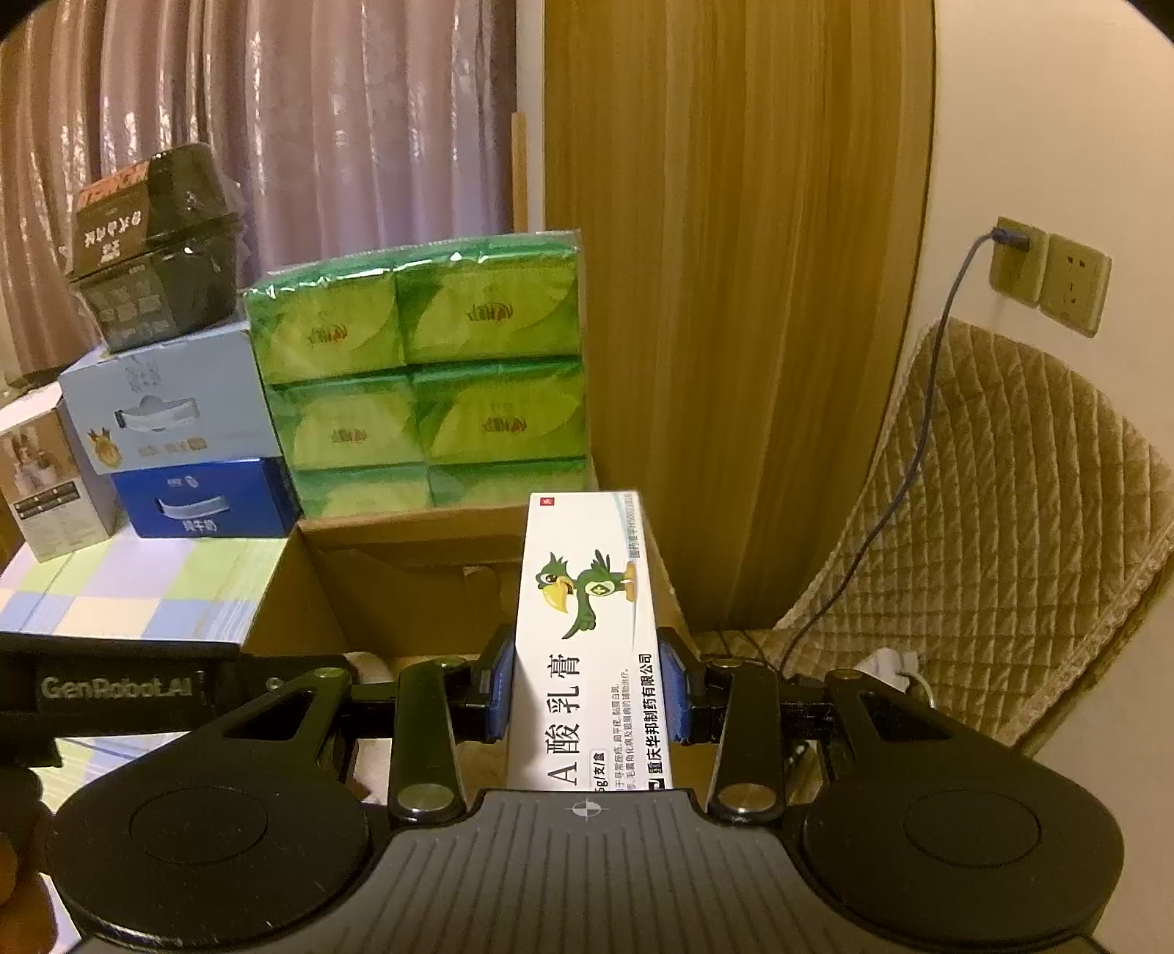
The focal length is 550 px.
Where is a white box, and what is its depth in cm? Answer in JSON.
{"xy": [588, 726], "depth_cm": 11.5}
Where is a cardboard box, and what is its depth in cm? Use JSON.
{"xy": [185, 398], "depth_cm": 40.2}
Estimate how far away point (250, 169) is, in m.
1.02
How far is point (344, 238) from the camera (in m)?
1.22
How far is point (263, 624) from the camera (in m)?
0.25
